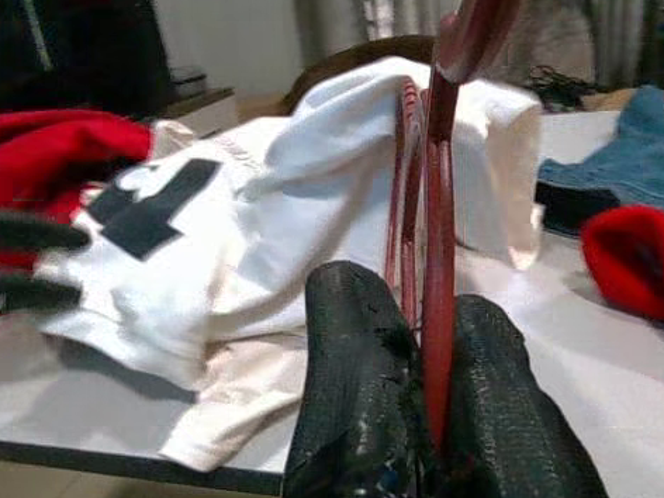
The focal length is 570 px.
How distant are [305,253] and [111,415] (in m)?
0.142

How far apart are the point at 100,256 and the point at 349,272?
1.004 ft

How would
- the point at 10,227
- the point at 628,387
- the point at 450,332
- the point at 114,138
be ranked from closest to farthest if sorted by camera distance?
the point at 450,332
the point at 628,387
the point at 10,227
the point at 114,138

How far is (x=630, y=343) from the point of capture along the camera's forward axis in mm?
295

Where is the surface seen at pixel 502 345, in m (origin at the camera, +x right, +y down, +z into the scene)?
(0.022, 0.012, 0.071)

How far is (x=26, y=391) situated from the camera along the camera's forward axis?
0.359m

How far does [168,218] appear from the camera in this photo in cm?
36.8

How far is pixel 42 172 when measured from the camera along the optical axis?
0.498 m

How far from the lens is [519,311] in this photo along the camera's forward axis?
13.47 inches

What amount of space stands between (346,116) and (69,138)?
13.42 inches

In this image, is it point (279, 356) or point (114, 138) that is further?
point (114, 138)

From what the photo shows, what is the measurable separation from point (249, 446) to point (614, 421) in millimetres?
170

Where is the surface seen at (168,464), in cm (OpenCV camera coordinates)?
(-7.9, 10.4, 27.7)

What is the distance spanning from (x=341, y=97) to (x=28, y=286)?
196mm

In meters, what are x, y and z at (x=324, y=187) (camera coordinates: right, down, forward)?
(-0.004, -0.030, 0.285)

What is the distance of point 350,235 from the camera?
30.0 cm

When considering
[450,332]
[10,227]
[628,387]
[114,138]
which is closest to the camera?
[450,332]

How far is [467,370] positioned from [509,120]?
0.616ft

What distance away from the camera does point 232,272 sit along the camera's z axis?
1.083 feet

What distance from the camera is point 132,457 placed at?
0.285 m

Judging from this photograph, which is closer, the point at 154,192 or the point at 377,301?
the point at 377,301

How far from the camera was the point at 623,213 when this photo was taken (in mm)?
315

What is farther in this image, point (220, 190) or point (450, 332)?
point (220, 190)
